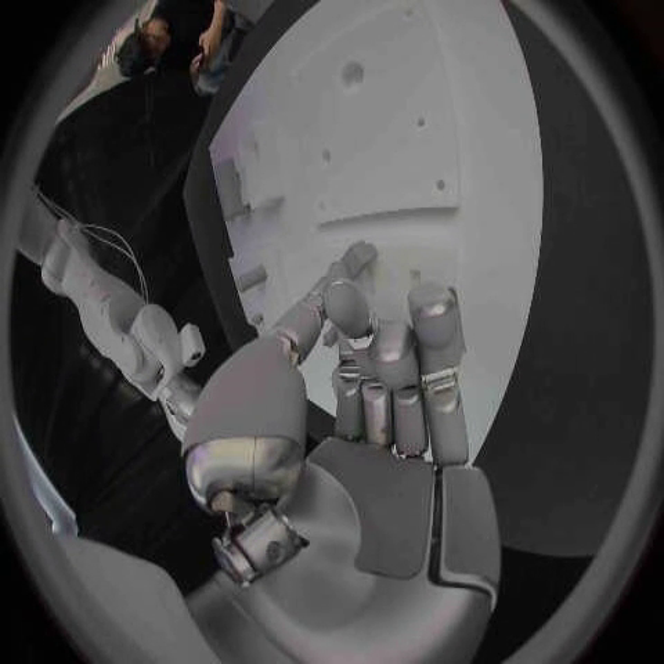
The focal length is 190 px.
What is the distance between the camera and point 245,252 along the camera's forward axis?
0.856 feet

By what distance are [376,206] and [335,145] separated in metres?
0.049

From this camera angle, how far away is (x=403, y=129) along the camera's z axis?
3.21 inches

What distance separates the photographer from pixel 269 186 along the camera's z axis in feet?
0.492

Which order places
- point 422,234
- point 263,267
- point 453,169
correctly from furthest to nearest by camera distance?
point 263,267
point 422,234
point 453,169

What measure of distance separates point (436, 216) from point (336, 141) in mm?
81

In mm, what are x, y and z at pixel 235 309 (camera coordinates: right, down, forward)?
(-242, -46, 422)

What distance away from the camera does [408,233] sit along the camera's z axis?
115mm

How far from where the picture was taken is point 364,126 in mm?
93

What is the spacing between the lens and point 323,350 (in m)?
0.233

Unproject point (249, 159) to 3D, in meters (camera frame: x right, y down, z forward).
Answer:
(-0.094, -0.152, 0.161)

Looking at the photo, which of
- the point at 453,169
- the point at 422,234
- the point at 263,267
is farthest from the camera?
the point at 263,267

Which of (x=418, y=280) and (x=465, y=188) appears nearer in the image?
(x=465, y=188)

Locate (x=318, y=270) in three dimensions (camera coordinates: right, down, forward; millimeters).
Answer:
(-15, -48, 177)

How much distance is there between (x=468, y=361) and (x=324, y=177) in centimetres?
15.7

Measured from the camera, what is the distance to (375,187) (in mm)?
108

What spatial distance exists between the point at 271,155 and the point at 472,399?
247 mm

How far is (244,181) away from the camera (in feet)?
0.589

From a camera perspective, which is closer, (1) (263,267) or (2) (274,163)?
(2) (274,163)

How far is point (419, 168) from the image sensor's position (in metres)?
0.087

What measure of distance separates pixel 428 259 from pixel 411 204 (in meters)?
0.029

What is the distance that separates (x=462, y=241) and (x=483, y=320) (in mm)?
45
